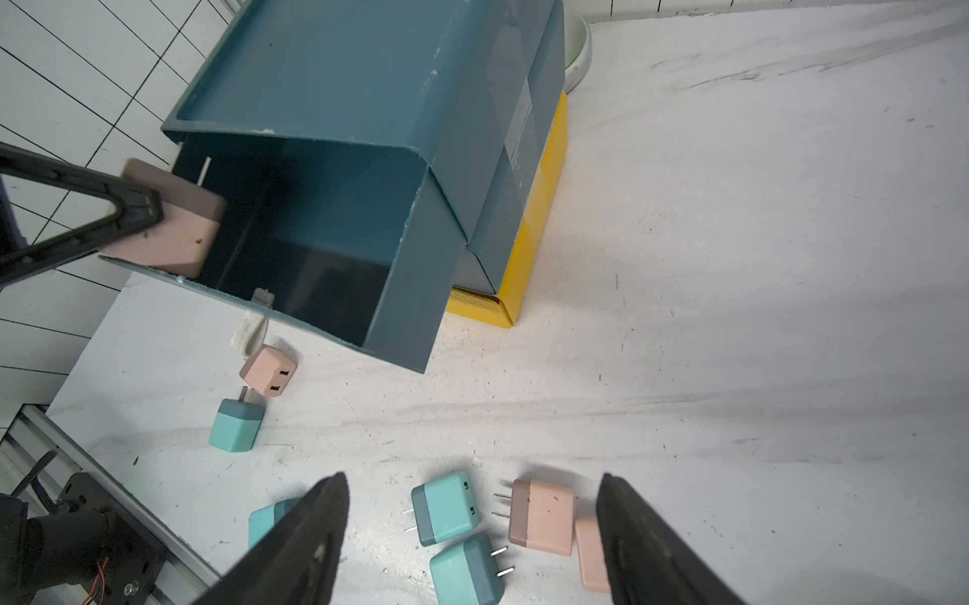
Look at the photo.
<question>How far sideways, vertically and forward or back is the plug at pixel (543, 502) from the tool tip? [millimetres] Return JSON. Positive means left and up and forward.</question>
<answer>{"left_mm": -52, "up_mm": -151, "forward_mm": 103}</answer>
